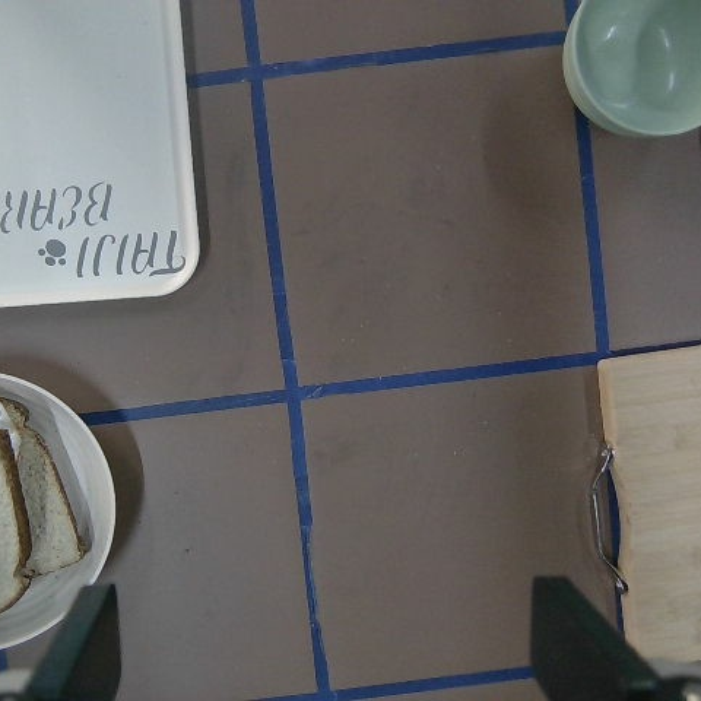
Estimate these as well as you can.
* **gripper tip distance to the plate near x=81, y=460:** 15 in
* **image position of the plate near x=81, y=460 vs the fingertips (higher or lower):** higher
